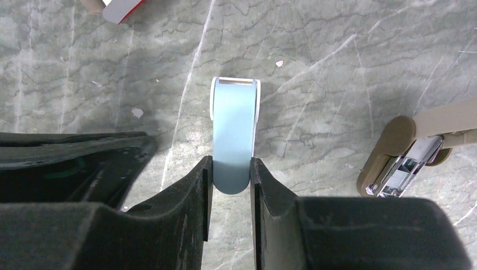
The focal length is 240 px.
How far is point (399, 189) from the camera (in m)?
0.16
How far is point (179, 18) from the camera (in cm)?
14.2
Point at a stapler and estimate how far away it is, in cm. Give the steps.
Position in the image: (418, 140)
Endpoints: (397, 116), (432, 166)
Apparent size = √((432 - 397)² + (166 - 116)²) = 61 px
Physical size ≈ 3.6 cm
Depth = focal length · physical size / apparent size = 240 · 3.6 / 61 = 14.2 cm
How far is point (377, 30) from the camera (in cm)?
14.2
